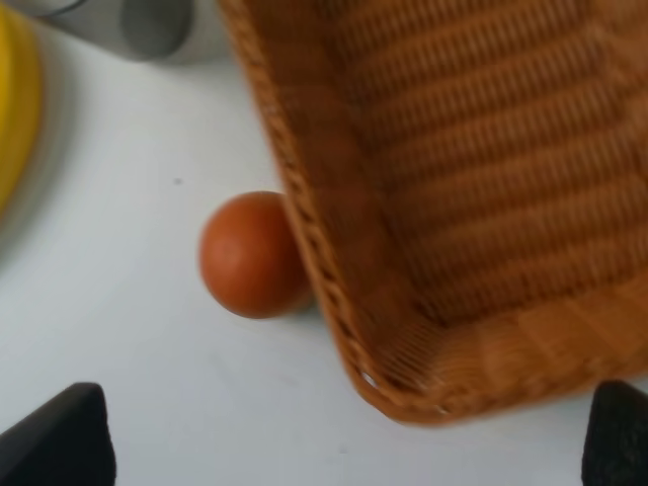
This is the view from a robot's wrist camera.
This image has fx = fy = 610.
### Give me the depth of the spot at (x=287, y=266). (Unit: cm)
I'd estimate 30.3cm.

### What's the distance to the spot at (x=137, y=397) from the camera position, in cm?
I'd estimate 36.2cm.

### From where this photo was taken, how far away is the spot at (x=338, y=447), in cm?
It's about 34.2cm away.

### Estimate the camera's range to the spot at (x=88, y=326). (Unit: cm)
The depth is 36.6cm.

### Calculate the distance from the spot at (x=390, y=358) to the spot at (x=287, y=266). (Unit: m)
My estimate is 0.067m.

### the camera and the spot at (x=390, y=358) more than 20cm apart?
yes

